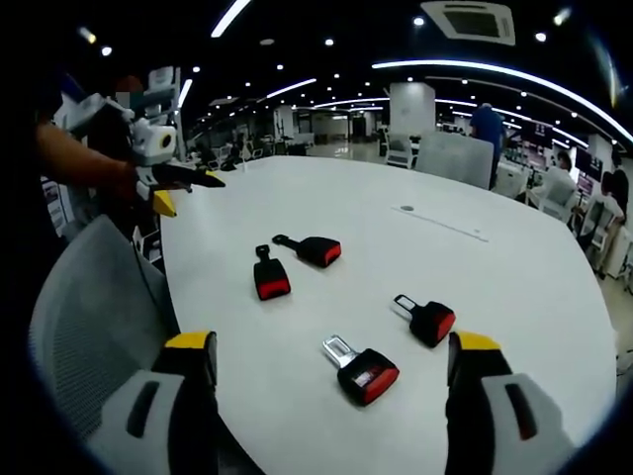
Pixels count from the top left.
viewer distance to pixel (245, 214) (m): 0.58
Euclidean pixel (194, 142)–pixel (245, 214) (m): 6.55
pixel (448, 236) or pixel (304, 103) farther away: pixel (304, 103)
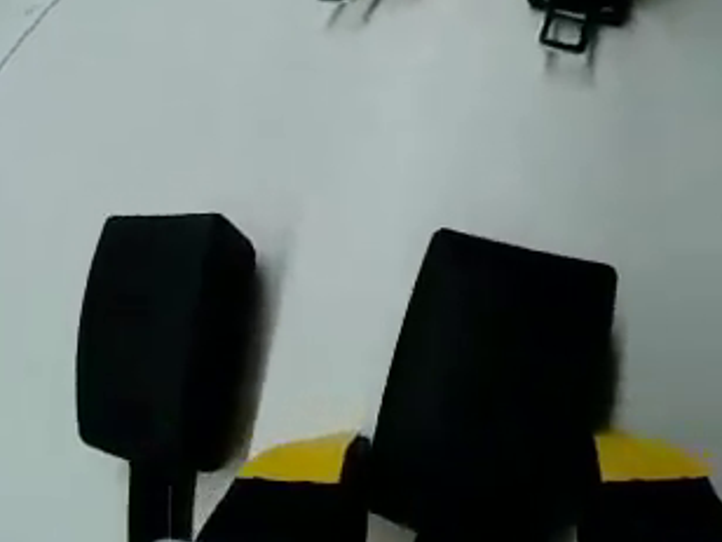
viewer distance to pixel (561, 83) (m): 0.17
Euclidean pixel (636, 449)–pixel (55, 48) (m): 0.39
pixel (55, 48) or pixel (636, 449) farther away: pixel (55, 48)
